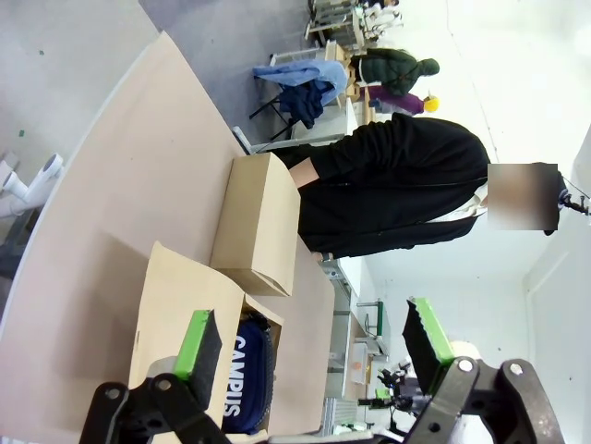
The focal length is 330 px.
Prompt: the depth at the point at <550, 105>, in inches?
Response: 110 in

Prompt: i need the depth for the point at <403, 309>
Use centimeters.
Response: 407 cm

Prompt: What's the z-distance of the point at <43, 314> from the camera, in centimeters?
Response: 27 cm

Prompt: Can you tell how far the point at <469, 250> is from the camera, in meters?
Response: 3.72 m

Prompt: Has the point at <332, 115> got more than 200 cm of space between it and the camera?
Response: yes

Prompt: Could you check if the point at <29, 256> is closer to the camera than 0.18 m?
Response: no

